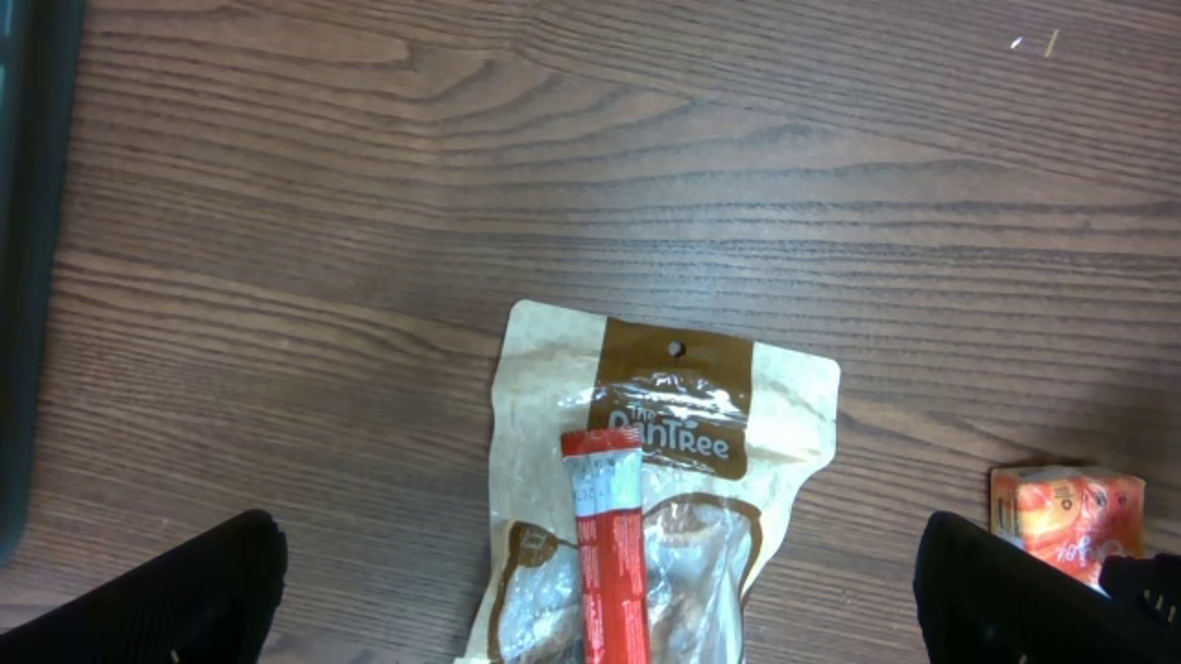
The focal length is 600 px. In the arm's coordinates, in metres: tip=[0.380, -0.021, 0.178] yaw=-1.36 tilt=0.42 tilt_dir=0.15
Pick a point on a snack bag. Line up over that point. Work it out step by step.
Snack bag: pixel (724, 397)
Spot straight below the gripper: (581, 398)
Gap right in the picture ≈ 0.063 m
Gap up in the picture ≈ 0.000 m
Picture right, in the arm's axes = (cos(yaw), sin(yaw)) = (cos(-1.36), sin(-1.36)) = (0.209, -0.978)
Picture up, in the arm's axes = (-sin(yaw), cos(yaw)) = (0.978, 0.209)
Move = gap right · picture right + gap up · picture up = 0.063 · (0.209, -0.978) + 0.000 · (0.978, 0.209) = (0.013, -0.062) m
Target = tip + move = (0.380, -0.021) + (0.013, -0.062) = (0.393, -0.083) m
Distance to move = √(0.013² + (-0.062)²) = 0.063 m
Lined up before the move (within 0.02 m)? 0.063 ≥ 0.02, so no
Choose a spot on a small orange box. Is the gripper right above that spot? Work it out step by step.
Small orange box: pixel (1067, 509)
Spot straight below the gripper: (581, 398)
Gap right in the picture ≈ 0.216 m
Gap up in the picture ≈ -0.049 m
Picture right, in the arm's axes = (cos(yaw), sin(yaw)) = (cos(-1.36), sin(-1.36)) = (0.209, -0.978)
Picture up, in the arm's axes = (-sin(yaw), cos(yaw)) = (0.978, 0.209)
Move = gap right · picture right + gap up · picture up = 0.216 · (0.209, -0.978) + (-0.049) · (0.978, 0.209) = (-0.003, -0.221) m
Target = tip + move = (0.380, -0.021) + (-0.003, -0.221) = (0.377, -0.242) m
Distance to move = √((-0.003)² + (-0.221)²) = 0.221 m
Lined up (within 0.02 m)? 0.221 ≥ 0.02, so no
